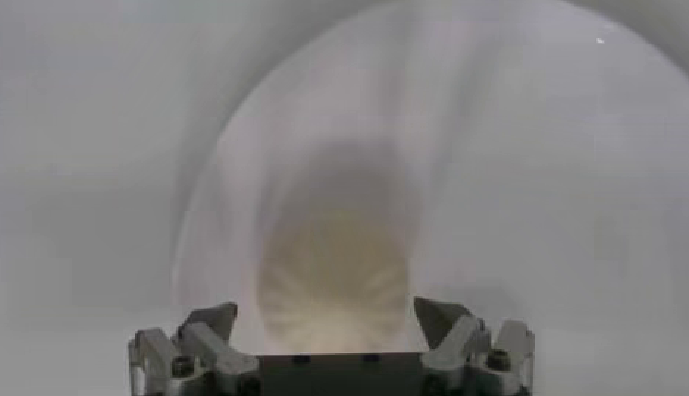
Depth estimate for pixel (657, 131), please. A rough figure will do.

11 inches

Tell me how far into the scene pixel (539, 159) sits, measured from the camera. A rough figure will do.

11 inches

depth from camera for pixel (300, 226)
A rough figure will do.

10 inches

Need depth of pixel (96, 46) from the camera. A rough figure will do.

10 inches

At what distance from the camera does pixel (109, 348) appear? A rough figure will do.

10 inches

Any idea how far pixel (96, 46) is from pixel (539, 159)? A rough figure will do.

10 inches

